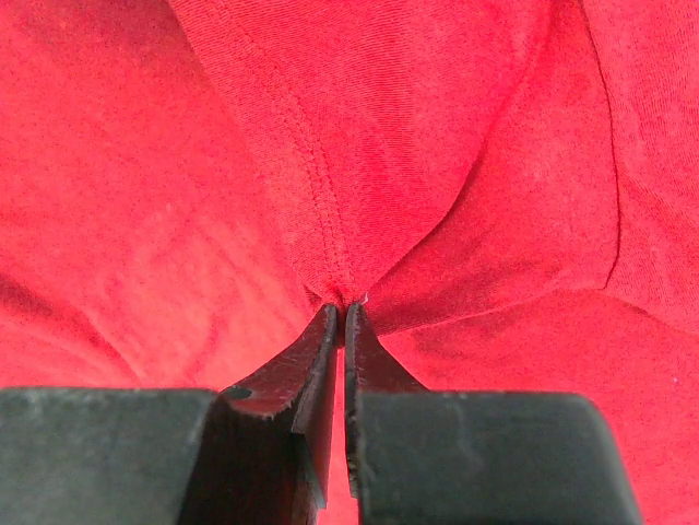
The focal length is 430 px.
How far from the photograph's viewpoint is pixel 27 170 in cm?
19.2

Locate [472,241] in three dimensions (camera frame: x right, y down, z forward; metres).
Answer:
(0.041, -0.007, 0.155)

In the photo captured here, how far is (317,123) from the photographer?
0.144 metres

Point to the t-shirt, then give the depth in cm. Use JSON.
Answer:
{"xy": [382, 131], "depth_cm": 14.4}

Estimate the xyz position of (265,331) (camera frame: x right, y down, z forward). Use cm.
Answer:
(-4.5, 3.5, 21.0)

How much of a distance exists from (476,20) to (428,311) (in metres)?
0.099

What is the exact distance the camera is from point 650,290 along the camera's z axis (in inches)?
6.20

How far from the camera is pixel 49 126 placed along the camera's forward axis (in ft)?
0.598

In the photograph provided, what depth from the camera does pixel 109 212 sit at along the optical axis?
195 millimetres

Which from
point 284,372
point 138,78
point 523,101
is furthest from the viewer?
point 138,78

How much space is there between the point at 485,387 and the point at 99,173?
0.662ft

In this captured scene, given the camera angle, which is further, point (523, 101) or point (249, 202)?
point (249, 202)

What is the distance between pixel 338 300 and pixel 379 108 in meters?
0.065

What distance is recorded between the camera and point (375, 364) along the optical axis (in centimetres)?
9.2

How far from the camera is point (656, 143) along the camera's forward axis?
14.5cm

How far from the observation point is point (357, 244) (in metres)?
0.147

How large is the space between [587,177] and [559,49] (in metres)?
0.044

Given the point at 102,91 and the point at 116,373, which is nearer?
the point at 102,91
